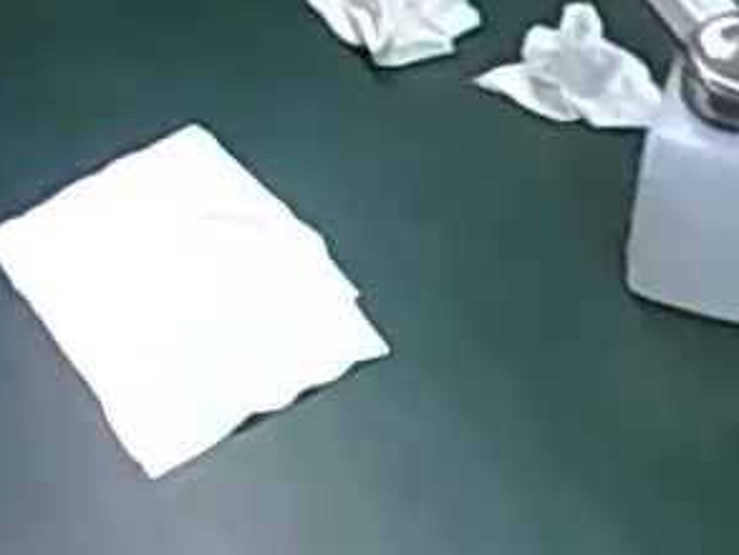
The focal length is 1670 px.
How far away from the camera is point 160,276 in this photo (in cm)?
58.9

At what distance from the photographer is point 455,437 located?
560mm

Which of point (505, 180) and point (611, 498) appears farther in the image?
point (505, 180)

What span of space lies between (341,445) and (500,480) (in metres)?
0.053

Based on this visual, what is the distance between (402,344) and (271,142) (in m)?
0.114

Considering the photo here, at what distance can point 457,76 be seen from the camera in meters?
0.665

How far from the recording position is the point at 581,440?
0.555 meters

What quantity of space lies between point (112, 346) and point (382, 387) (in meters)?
0.094

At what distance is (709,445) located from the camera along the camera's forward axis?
549mm

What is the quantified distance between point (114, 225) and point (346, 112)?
0.358 ft

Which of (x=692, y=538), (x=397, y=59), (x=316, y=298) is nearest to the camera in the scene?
(x=692, y=538)

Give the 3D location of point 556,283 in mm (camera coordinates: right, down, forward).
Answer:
(65, 2, 595)

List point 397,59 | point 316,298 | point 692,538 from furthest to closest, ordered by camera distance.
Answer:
point 397,59
point 316,298
point 692,538

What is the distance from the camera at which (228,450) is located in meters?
0.556

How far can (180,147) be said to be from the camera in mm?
634

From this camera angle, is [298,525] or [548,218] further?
[548,218]

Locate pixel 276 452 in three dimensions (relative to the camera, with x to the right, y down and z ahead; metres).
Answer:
(-0.031, 0.058, 0.555)

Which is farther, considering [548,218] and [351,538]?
[548,218]

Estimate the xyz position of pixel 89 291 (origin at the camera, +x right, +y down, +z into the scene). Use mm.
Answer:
(-99, 5, 589)

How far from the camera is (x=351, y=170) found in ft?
2.091

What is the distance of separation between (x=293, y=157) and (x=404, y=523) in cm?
16.9

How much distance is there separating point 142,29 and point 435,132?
14.4cm

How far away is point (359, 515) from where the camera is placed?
0.540m
